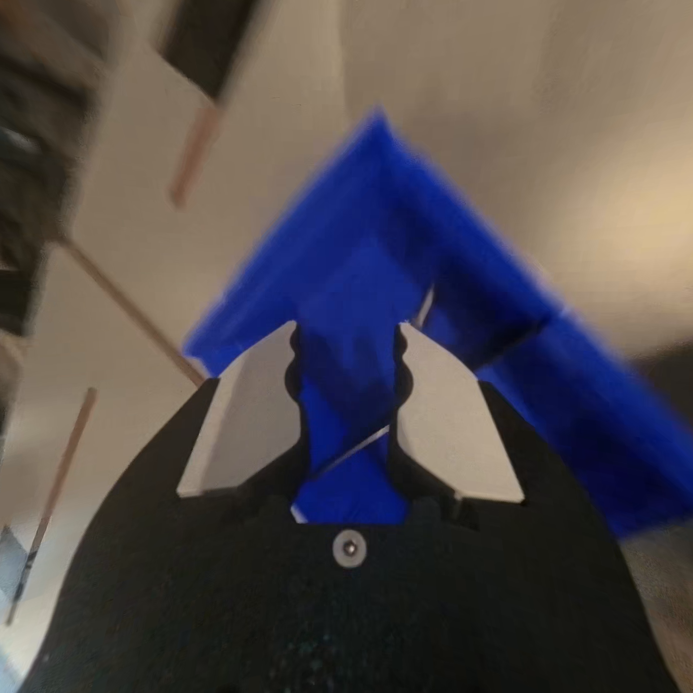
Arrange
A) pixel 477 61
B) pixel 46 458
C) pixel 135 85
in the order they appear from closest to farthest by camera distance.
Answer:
pixel 477 61 < pixel 135 85 < pixel 46 458

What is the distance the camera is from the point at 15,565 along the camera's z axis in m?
0.671

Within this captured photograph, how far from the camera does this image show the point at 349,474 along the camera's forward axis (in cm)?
26.2

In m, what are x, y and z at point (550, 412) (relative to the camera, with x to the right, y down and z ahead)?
(0.164, 0.053, 0.234)

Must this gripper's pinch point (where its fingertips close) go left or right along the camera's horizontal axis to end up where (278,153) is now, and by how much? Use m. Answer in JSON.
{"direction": "left", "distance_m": 0.066}

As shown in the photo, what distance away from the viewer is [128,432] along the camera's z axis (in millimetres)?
423

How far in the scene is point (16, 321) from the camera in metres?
1.521

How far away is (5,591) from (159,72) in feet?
3.890

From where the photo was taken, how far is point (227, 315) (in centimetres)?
22.6

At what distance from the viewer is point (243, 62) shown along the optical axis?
28.2 cm

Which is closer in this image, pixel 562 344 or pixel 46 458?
pixel 562 344

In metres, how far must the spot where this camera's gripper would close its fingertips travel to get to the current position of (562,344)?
0.125

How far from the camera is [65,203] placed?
4.730 ft

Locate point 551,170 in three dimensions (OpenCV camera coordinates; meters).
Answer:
(0.147, -0.127, 0.209)

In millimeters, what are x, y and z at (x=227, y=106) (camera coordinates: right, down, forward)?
(-120, -243, 294)

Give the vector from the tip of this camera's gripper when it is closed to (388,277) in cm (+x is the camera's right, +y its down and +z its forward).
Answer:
(3.7, -5.3, 11.9)

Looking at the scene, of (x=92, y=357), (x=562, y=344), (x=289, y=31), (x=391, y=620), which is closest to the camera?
(x=391, y=620)

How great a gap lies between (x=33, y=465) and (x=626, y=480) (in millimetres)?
868

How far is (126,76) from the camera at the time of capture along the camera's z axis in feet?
1.099

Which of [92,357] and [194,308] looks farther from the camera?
[92,357]

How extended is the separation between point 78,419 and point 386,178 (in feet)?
1.885

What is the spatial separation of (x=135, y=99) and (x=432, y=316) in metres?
0.419

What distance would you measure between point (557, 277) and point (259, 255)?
21.8 cm

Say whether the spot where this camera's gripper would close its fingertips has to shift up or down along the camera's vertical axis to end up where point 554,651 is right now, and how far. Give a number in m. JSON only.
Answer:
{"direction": "down", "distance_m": 0.050}

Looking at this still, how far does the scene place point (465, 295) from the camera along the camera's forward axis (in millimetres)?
243

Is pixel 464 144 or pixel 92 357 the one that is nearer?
pixel 464 144

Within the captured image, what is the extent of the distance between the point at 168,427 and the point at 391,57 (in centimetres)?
31.2
